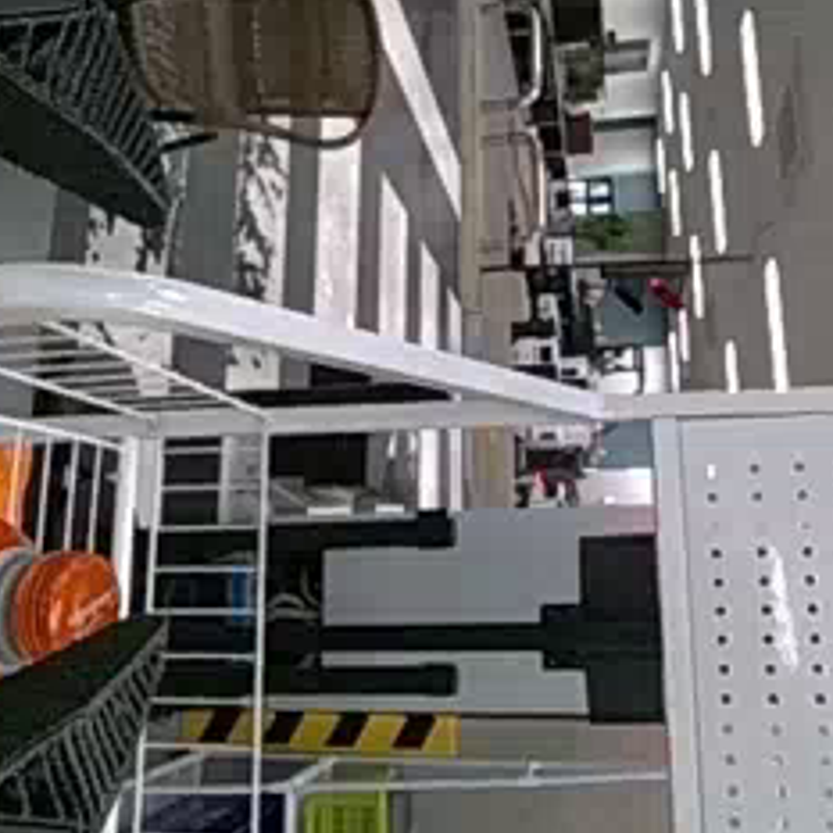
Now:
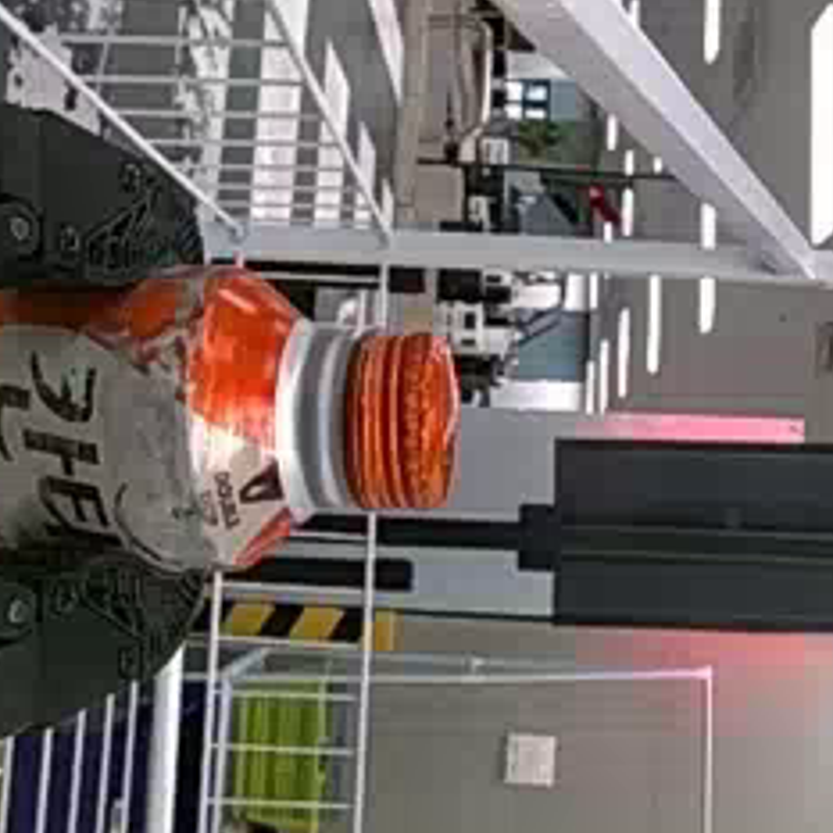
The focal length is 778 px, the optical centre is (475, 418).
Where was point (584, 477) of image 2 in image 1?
[605, 574]
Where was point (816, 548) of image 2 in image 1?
out of view
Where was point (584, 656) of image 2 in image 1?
[648, 754]
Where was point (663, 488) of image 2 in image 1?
hidden
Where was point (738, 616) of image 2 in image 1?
hidden
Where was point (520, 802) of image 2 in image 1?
out of view
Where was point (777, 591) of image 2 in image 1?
hidden
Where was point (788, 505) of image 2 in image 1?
hidden
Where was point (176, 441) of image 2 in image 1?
out of view
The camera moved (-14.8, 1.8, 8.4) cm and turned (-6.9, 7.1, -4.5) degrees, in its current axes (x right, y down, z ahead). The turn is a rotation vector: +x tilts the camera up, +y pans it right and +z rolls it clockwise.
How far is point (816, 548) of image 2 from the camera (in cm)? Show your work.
Same point in image 1: out of view, so can't triangulate
Depth by eye ≈ 132.7 cm
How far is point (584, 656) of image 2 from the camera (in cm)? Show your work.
Same point in image 1: (648, 754)
Lens distortion: small
Without the rotation = (648, 754) rotated by (6.9, -7.1, 4.5) degrees = (522, 651)
Parallax in x = 522 - 584 = -62 px
Pixels from centre = 522 - 475 = 47 px
Depth = (focal length * move right - pixels from centre * move ahead) / parallax = (778 * (-14.8) - 47 * 8.4) / (-62) = (-11514.4 - 394.8) / (-62) = -11909.2 / (-62) = 192.1 cm
